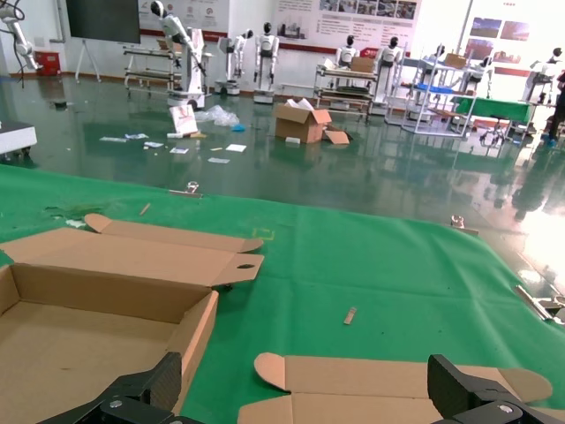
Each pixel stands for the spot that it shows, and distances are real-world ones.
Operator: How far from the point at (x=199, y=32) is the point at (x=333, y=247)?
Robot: distance from the point at (x=333, y=247) to the point at (x=199, y=32) is roughly 544.5cm
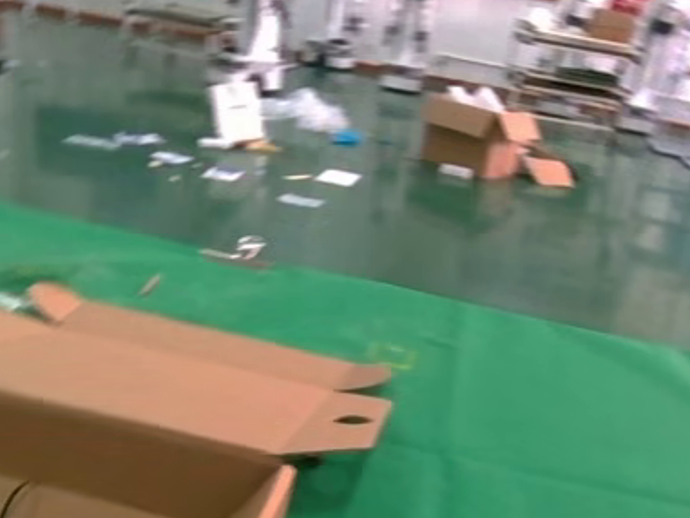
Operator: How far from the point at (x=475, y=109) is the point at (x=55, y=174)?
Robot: distance from the point at (x=55, y=174) to the point at (x=475, y=109) is roughly 223.9cm
